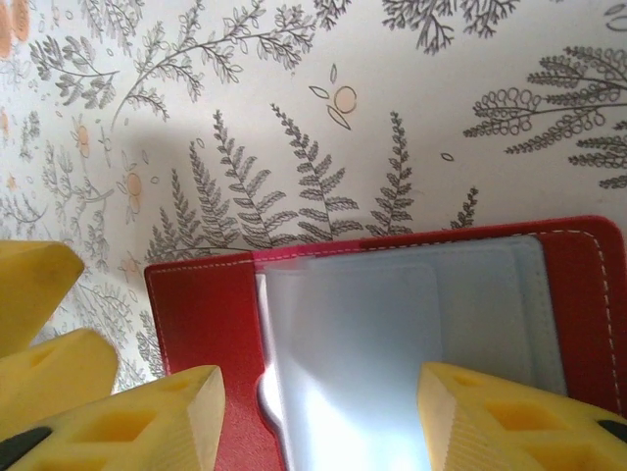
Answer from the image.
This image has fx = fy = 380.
Prompt: Swiping on a touchscreen showing this image from the wallet seen at x=320, y=333 straight over to the red leather seen at x=203, y=299, would the swipe go left or right?
Response: left

Prompt: From the viewpoint of someone facing the lens, which side is the red leather seen at x=203, y=299 on when compared to the wallet seen at x=320, y=333, right or left?
Response: right

